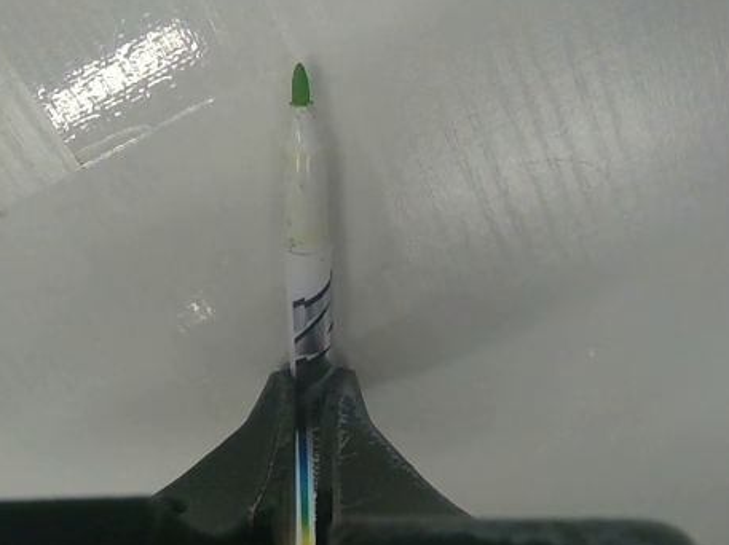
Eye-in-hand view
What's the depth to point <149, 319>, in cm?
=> 13.7
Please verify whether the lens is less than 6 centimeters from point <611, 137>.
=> no
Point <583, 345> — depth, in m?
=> 0.146
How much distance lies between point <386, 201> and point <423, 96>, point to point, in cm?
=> 2.2
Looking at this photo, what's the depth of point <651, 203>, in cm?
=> 13.0
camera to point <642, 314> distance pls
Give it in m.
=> 0.143
